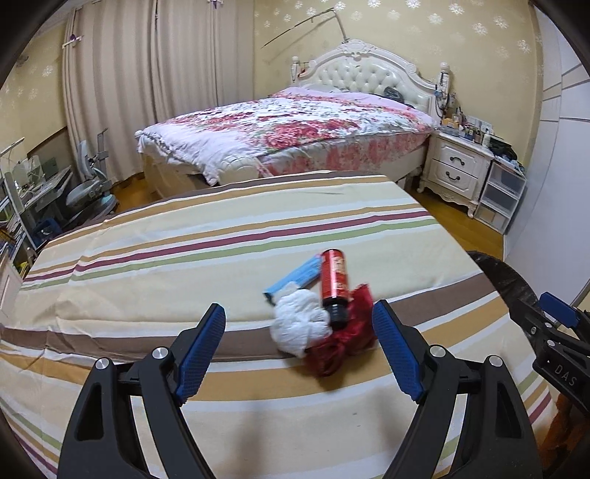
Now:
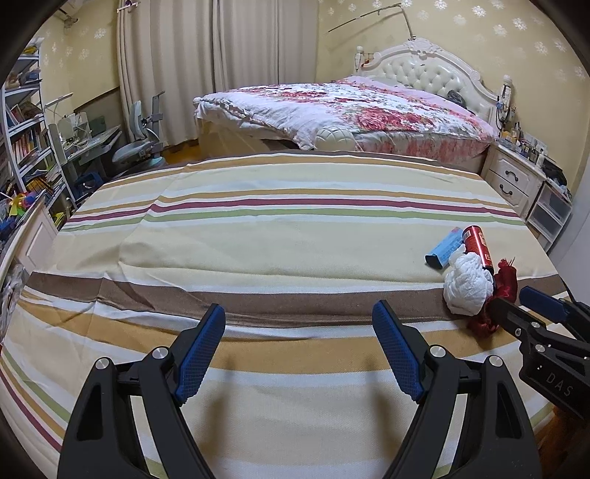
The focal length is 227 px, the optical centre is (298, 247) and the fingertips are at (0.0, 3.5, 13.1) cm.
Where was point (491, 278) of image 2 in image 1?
[327, 316]
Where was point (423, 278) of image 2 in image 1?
[258, 316]
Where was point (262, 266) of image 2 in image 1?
[133, 315]
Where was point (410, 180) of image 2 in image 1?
[287, 203]
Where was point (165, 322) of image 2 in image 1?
[81, 361]
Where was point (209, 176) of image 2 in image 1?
[116, 232]
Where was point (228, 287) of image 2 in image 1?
[114, 333]
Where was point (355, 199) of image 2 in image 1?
[219, 239]
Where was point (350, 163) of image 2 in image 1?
[228, 198]
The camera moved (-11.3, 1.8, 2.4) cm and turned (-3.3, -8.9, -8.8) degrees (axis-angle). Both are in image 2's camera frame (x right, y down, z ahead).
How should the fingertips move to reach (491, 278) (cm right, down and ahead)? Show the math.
Match in image 1: (327, 316)
Lens distortion: too large to triangulate
Depth ≈ 12.1 cm
Right of the camera ≈ 14.4 cm
Down from the camera ≈ 2.3 cm
Offset = (right, down, depth) - fingertips = (14.4, 2.3, 12.1) - (0.0, 3.5, 13.1) = (14.4, -1.2, -1.0) cm
Between the fingers? no
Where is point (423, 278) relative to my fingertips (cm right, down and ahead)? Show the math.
Match in image 1: (258, 316)
Lens distortion: too large to triangulate
Depth ≈ 16.4 cm
Right of the camera ≈ 10.2 cm
Down from the camera ≈ 2.5 cm
Offset = (right, down, depth) - fingertips = (10.2, 2.5, 16.4) - (0.0, 3.5, 13.1) = (10.2, -1.0, 3.3) cm
Between the fingers? no
